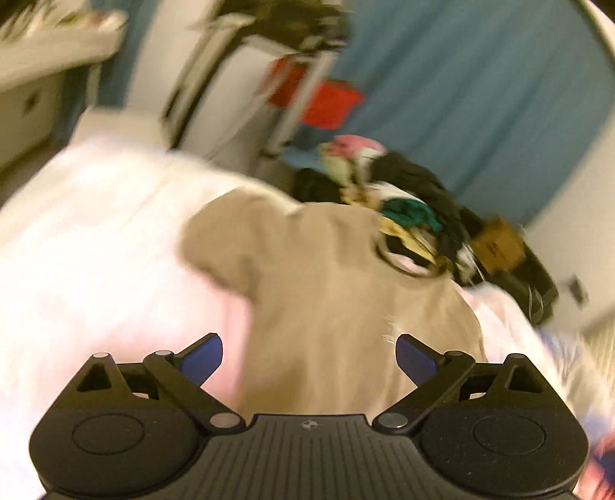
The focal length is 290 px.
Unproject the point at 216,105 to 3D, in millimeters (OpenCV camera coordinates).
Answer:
(-495, -820, 1248)

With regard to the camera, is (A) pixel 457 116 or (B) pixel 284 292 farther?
(A) pixel 457 116

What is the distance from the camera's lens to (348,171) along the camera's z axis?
45.34 inches

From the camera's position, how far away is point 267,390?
234 millimetres

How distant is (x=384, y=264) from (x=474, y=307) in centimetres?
28.6

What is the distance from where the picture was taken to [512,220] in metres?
1.592

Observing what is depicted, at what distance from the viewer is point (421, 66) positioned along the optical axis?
3.520ft

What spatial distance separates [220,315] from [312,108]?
920 mm

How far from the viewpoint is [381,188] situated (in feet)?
3.499

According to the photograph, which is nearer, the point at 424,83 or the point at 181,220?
the point at 181,220

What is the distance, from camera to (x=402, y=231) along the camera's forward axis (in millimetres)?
1109

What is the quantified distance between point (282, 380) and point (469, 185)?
1655 mm

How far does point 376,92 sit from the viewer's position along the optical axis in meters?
1.181

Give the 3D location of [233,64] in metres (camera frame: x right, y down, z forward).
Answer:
(-0.387, -0.986, 1.117)

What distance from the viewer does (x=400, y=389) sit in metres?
0.325

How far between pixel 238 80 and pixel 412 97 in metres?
0.864

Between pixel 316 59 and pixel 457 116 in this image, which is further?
pixel 457 116
